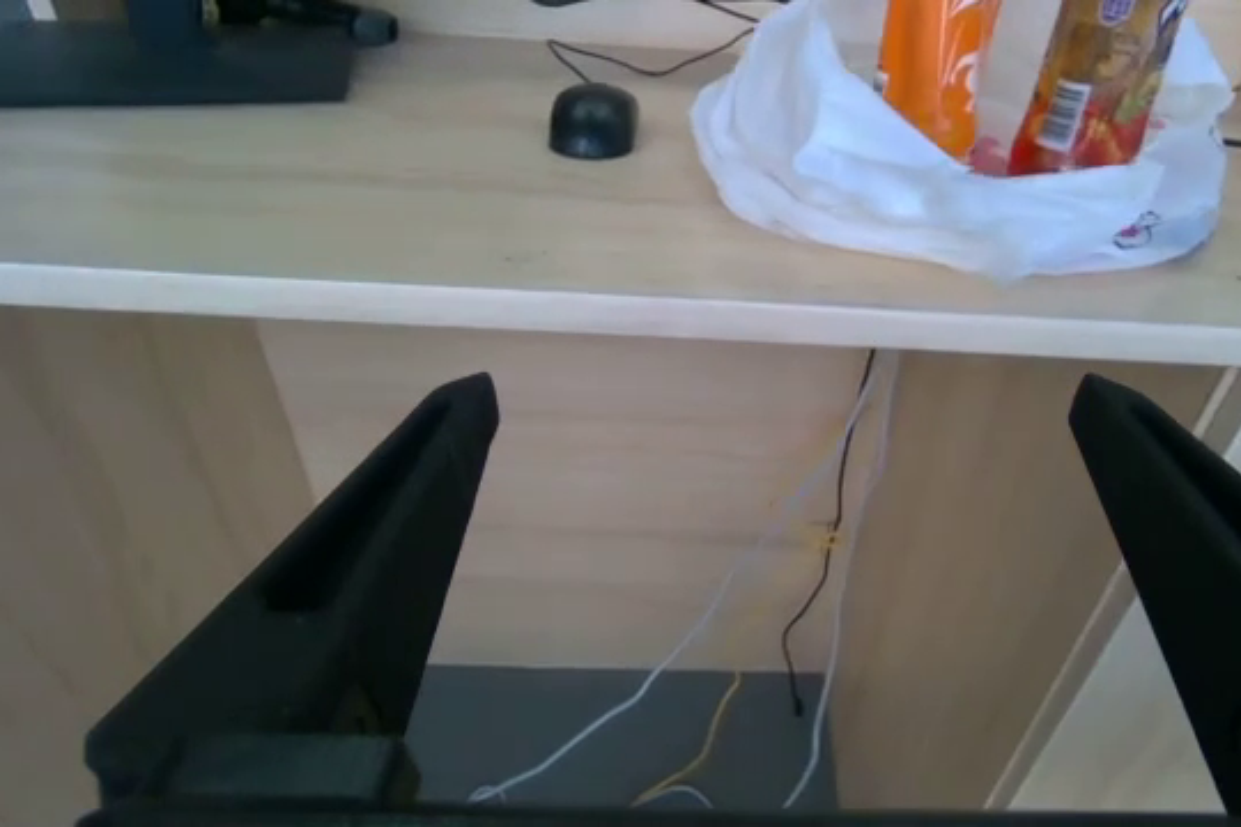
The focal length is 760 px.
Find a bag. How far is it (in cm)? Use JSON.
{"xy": [830, 173], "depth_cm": 28.6}
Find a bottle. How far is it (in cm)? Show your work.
Location: (952, 33)
Endpoints: (882, 62), (974, 79)
Size in pixels = √((974 - 882)² + (79 - 62)²) = 94 px
Actual size ≈ 5.2 cm
Depth = focal length · actual size / size in pixels = 760 · 5.2 / 94 = 42.0 cm
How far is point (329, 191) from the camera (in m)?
0.38
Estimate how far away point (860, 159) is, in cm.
28.2
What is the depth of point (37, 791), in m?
0.63
